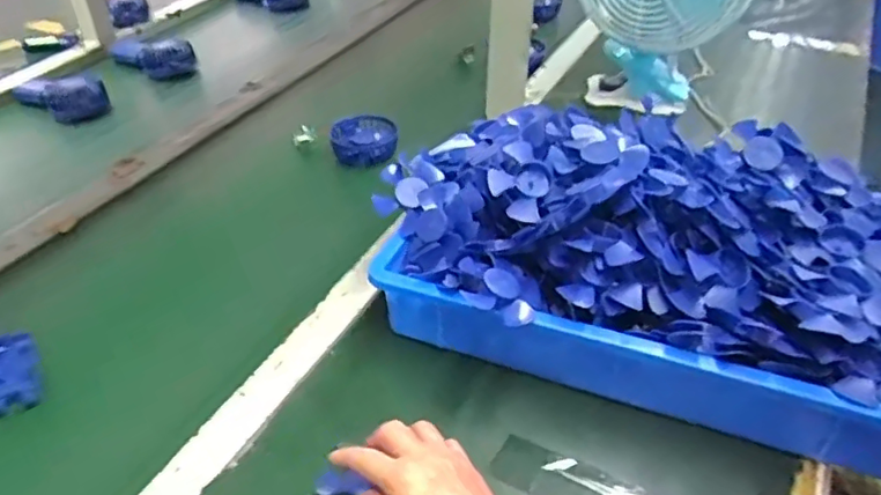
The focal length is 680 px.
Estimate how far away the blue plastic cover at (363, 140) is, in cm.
91.9
